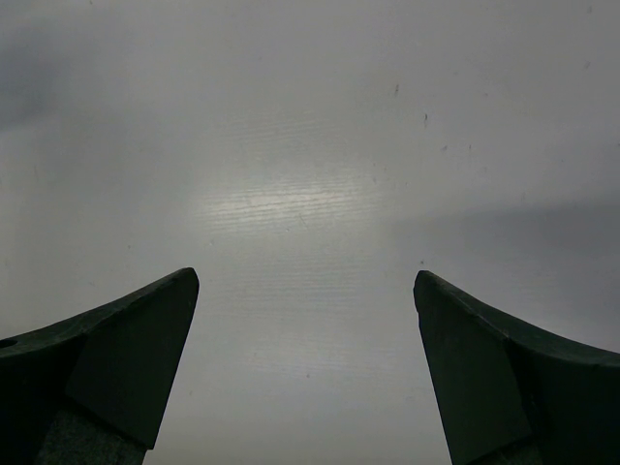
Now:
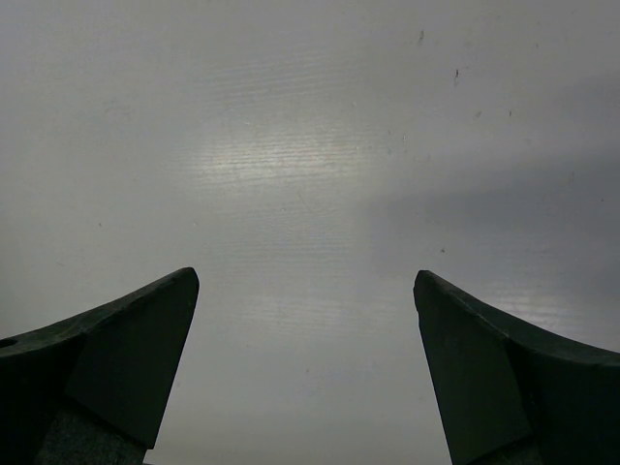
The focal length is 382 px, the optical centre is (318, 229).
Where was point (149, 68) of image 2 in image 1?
[178, 116]
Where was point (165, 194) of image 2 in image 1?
[186, 219]
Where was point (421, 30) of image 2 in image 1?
[397, 84]
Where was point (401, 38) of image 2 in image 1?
[381, 90]
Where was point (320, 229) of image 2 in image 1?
[318, 246]
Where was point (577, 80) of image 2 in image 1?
[520, 121]
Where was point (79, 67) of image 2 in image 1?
[121, 116]
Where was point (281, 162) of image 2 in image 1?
[285, 190]
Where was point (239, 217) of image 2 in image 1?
[250, 238]
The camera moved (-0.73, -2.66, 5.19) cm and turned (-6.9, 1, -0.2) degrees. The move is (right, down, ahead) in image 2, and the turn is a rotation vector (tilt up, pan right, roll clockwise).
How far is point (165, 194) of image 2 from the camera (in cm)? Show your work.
In image 1: (186, 219)
Lens distortion: small
With the camera's turn undone = (186, 219) rotated by (6.9, -1, 0.2) degrees = (177, 172)
Parallax in y = 172 - 194 = -22 px
Pixels from centre = 172 - 229 = -57 px
Depth = (focal length * move down - pixels from centre * move ahead) / parallax = (382 * (-2.66) - (-57) * 5.19) / (-22) = (-1016.12 - (-295.83)) / (-22) = -720.29 / (-22) = 32.7 cm
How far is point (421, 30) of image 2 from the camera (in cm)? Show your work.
In image 1: (397, 84)
Lens distortion: small
With the camera's turn undone = (397, 84) rotated by (6.9, -1, 0.2) degrees = (395, 29)
Parallax in x = 395 - 421 = -26 px
Pixels from centre = 395 - 318 = 77 px
Depth = (focal length * move right - pixels from centre * move ahead) / parallax = (382 * (-0.73) - 77 * 5.19) / (-26) = (-278.86 - 399.63) / (-26) = -678.49 / (-26) = 26.1 cm
